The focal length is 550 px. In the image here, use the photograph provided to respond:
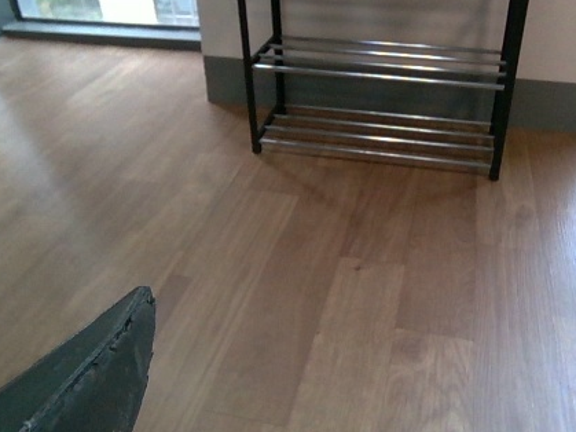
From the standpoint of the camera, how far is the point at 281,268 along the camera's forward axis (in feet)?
2.85

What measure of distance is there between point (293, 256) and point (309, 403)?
26.9cm

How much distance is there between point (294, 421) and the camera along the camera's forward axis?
66.0 cm

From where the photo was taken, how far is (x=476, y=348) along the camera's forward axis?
717 millimetres

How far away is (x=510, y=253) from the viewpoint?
0.86 metres

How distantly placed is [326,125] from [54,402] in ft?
3.92

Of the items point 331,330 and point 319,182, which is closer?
point 331,330

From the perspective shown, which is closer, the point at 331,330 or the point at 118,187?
the point at 331,330

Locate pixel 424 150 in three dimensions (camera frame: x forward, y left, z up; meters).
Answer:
(1.136, -0.289, 0.139)

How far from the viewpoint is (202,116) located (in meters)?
1.31

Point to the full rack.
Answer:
(385, 11)

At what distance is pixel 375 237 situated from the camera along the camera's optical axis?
3.012ft

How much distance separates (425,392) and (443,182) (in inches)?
19.17

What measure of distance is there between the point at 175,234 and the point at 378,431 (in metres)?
0.48

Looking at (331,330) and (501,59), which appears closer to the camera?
(331,330)

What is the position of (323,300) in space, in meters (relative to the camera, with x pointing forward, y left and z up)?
(0.809, -0.054, -0.123)

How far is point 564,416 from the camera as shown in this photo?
630 millimetres

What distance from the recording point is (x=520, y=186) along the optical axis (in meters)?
1.02
